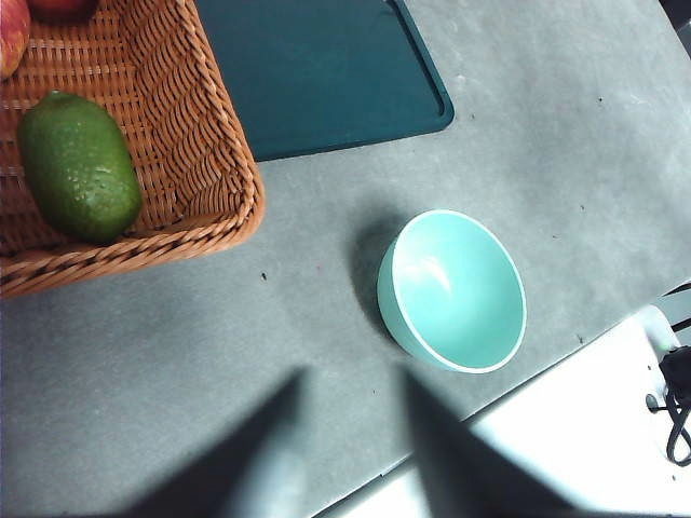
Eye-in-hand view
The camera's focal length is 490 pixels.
The gripper must shift which way to line up with the woven basket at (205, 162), left or right? Reply in plain English. -> To grasp the woven basket, the jaws have to slide left.
how far sideways is the dark tray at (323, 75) from the tool tip
[mm] Reply in plain English. -> The left/right displacement of the dark tray relative to the tool tip is 27 millimeters left.
whats the distance gripper tips -> the avocado
[mm] Reply in plain English. -> From the fingertips, the distance to the avocado comes to 201 millimeters.
